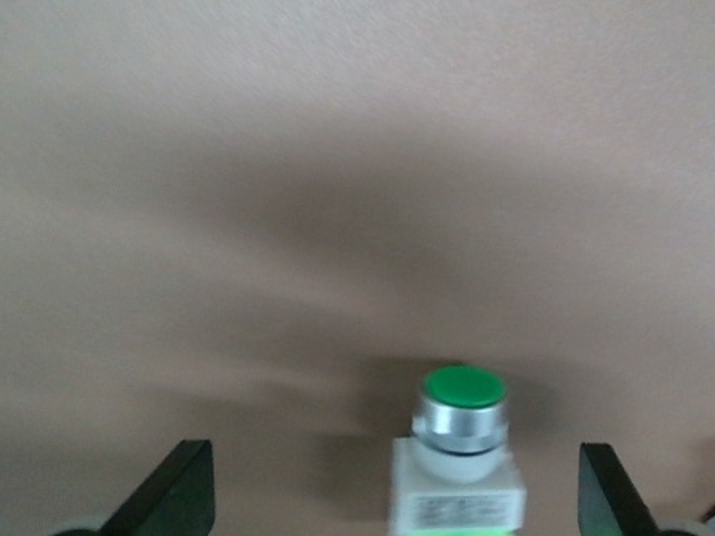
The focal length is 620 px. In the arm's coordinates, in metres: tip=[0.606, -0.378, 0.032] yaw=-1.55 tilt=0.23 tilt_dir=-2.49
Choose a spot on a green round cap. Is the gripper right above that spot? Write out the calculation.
Green round cap: pixel (464, 386)
Where the gripper would land: (388, 380)
Error right in the picture ≈ 0.023 m
Error up in the picture ≈ 0.002 m
Picture right, in the arm's axes = (cos(yaw), sin(yaw)) = (cos(-1.55), sin(-1.55)) = (0.021, -1.000)
Picture up, in the arm's axes = (-sin(yaw), cos(yaw)) = (1.000, 0.021)
Move = error right × picture right + error up × picture up = 0.023 × (0.021, -1.000) + 0.002 × (1.000, 0.021) = (0.002, -0.023) m
Target = tip + move = (0.606, -0.378) + (0.002, -0.023) = (0.608, -0.401) m
Length of the move = √(0.002² + (-0.023)²) = 0.023 m
Lined up (within 0.02 m)? 0.023 ≥ 0.02, so no
